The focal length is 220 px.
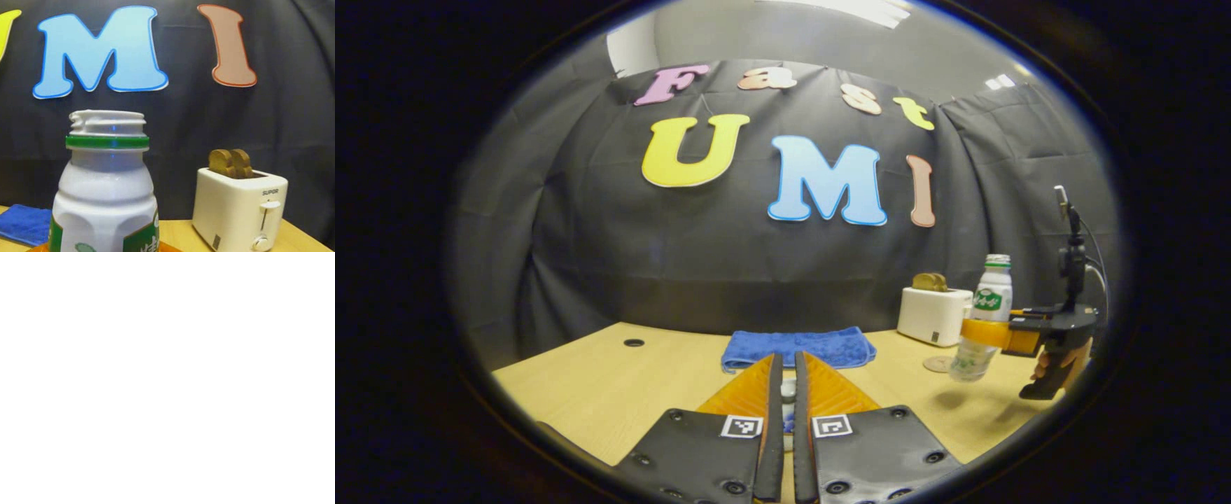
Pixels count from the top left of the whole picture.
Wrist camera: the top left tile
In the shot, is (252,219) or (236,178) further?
(236,178)

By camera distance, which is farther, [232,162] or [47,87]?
[47,87]

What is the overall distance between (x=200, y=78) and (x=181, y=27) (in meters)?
0.18

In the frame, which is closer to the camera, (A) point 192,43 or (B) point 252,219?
(B) point 252,219

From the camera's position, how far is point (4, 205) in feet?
1.54

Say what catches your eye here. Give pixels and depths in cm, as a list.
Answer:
- blue cloth (14, 224): 34.0 cm

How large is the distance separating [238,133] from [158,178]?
25.6 cm

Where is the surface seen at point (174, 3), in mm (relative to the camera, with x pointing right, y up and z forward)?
(58, 433, 586)

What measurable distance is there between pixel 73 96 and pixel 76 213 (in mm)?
494

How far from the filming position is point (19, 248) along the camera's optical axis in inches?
11.22

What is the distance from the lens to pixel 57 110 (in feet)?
1.64

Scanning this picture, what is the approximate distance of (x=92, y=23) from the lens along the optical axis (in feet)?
1.76

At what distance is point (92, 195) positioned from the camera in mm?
77

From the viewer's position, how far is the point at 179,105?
0.55 metres

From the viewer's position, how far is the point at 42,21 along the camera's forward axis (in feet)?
1.68

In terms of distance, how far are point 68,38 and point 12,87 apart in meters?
0.23

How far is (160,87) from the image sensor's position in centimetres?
53.9

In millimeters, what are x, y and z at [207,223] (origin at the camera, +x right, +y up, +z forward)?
(97, -219, 404)
